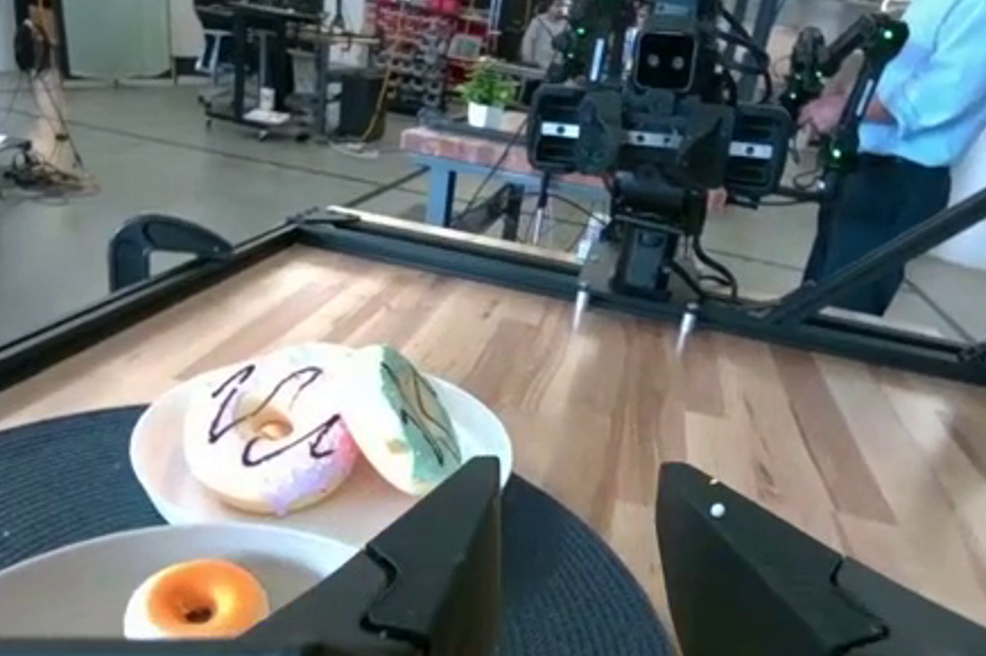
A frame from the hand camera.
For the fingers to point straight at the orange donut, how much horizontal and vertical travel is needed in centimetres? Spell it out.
Thirteen centimetres left, twelve centimetres down.
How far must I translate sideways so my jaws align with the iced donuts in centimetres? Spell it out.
Twelve centimetres left.
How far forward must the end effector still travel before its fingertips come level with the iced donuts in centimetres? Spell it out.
Twenty-four centimetres.
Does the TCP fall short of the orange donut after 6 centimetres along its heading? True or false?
True.
